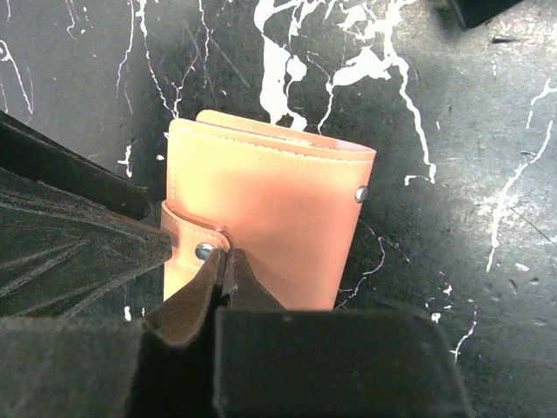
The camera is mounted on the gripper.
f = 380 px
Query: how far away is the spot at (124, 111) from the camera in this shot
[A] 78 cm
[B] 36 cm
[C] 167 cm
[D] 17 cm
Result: D
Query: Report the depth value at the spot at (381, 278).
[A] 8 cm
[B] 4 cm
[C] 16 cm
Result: C
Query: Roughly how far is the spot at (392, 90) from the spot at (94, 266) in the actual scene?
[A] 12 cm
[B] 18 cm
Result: A
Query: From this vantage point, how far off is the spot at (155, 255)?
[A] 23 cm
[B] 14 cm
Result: B
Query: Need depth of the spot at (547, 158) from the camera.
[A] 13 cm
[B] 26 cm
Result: A
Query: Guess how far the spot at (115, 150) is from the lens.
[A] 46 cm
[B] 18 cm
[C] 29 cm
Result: B
